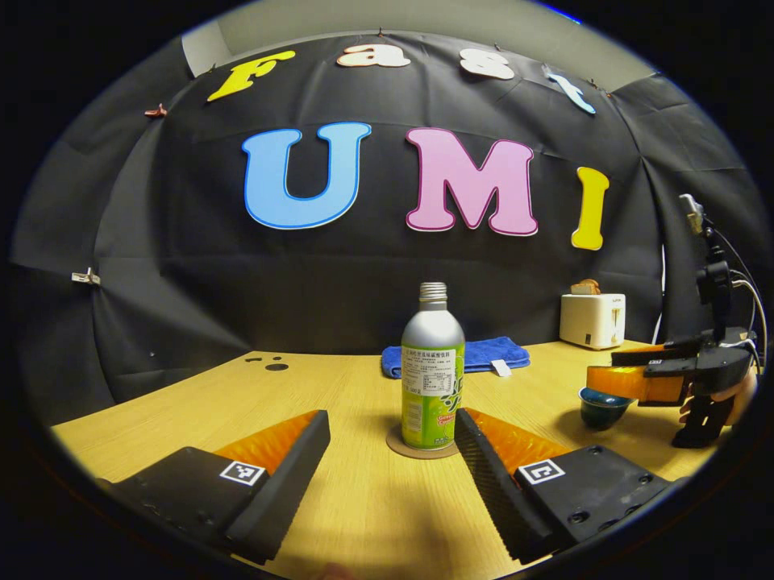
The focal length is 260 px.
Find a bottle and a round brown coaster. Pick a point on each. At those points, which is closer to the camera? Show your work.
Bottle: pixel (433, 335), depth: about 22.8 cm
Round brown coaster: pixel (393, 437), depth: about 25.7 cm
Depths: 22.8 < 25.7
Answer: bottle
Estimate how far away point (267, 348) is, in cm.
56.2
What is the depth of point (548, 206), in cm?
56.8
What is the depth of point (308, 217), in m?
0.513
